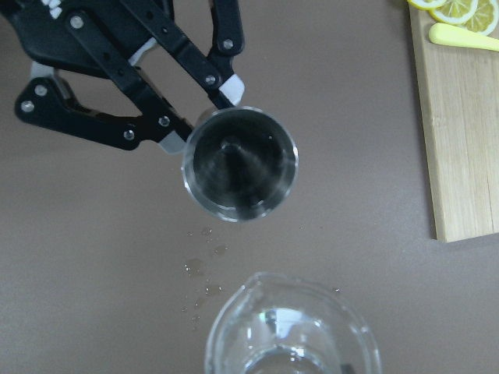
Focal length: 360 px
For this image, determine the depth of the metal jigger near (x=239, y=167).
16.8 cm
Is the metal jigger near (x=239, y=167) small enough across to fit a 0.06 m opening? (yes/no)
yes
